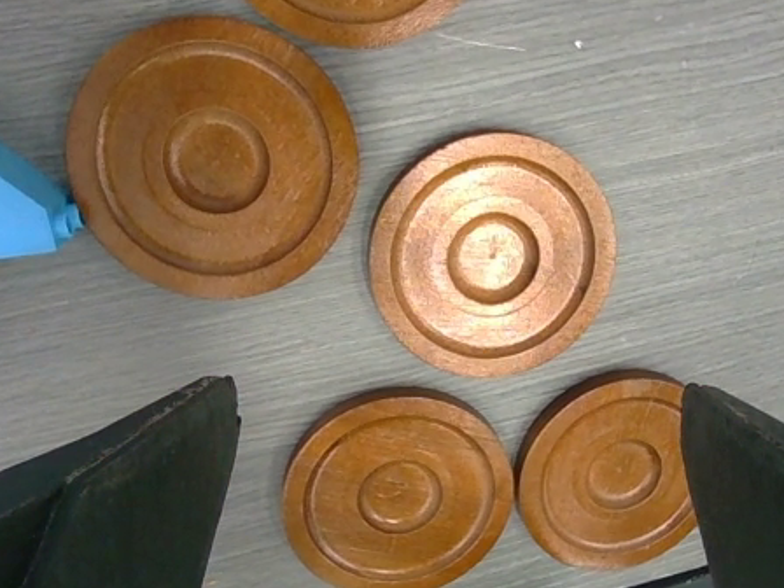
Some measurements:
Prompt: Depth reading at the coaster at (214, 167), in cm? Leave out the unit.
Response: 29.7

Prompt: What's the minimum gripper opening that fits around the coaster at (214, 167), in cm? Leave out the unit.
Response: 10.8

